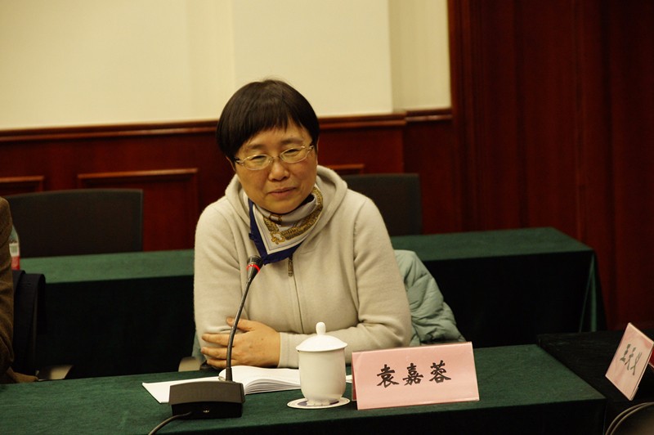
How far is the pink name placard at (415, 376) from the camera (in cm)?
334.2
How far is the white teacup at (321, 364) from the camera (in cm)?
334.7
